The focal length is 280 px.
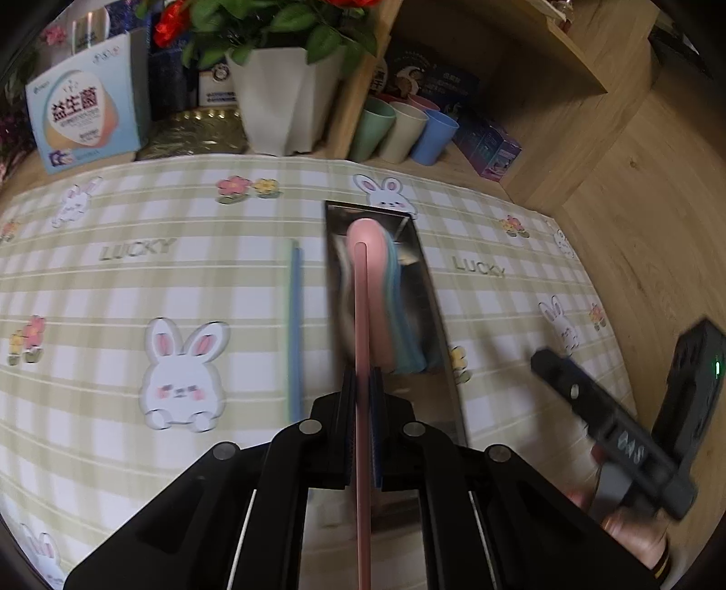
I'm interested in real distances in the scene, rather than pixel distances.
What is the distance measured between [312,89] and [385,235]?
228mm

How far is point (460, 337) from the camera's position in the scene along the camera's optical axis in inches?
10.85

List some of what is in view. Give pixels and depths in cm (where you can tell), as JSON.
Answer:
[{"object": "pink chopstick", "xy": [362, 327], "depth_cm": 14.6}, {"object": "pink spoon", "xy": [379, 291], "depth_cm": 24.5}, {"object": "light-blue box", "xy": [86, 109]}, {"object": "long steel tray", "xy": [424, 268], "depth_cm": 25.4}, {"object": "white flower pot", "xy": [282, 100], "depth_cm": 28.4}, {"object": "blue chopstick", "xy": [295, 327], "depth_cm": 23.0}]

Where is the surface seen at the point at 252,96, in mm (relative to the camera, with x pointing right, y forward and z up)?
(-144, 276, 272)

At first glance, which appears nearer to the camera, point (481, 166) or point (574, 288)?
point (574, 288)

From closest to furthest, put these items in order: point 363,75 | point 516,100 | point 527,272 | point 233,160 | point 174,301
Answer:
point 174,301 → point 363,75 → point 233,160 → point 527,272 → point 516,100

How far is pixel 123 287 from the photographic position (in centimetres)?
19.5

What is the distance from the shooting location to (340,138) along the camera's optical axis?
34.6cm

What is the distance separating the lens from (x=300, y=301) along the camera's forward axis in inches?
9.63

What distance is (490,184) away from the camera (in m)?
0.555

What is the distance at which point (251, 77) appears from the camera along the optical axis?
0.802ft

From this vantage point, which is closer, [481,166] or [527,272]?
[527,272]

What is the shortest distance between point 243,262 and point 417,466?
0.236 m

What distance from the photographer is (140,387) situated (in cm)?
16.3

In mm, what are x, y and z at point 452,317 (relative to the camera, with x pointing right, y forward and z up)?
(97, 286, -17)

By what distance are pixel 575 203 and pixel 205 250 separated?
0.730 m

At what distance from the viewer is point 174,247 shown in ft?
0.765

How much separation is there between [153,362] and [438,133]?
531mm
